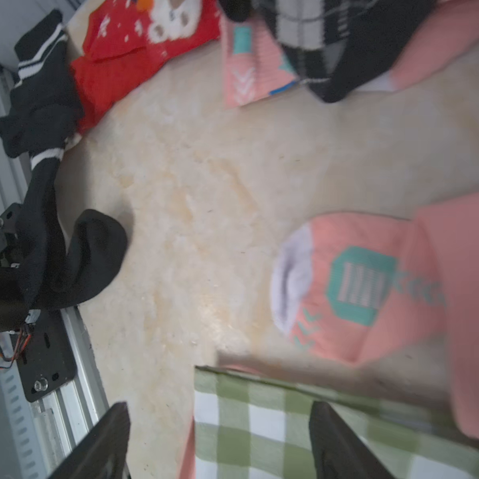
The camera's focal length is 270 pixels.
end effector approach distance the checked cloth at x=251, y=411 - 6.2 centimetres
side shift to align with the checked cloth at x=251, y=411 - 2.1 centimetres right
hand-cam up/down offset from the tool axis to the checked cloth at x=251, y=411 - 9.0 centimetres down
